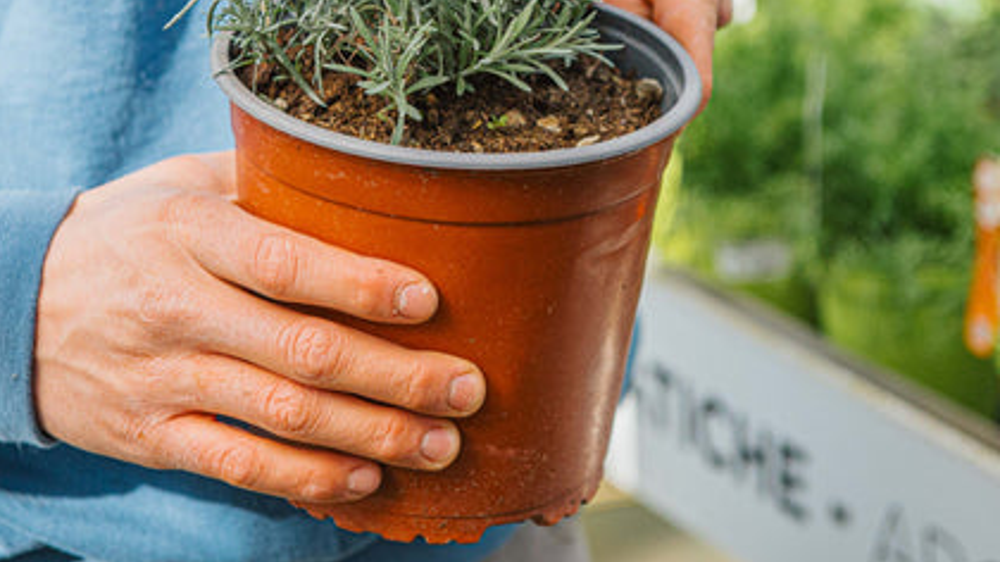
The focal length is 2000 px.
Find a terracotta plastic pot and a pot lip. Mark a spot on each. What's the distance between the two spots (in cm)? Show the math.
Terracotta plastic pot: pixel (491, 284), depth ≈ 59.9 cm
Pot lip: pixel (491, 160), depth ≈ 57.1 cm
Difference across the image ≈ 3.9 cm
Depth difference = 59.9 - 57.1 = 2.8 cm
Total distance = √(difference across the image² + depth difference²) = √(3.9² + 2.8²) = 4.8 cm
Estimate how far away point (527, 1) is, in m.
0.60
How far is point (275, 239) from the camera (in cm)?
60.1
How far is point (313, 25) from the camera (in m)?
0.60
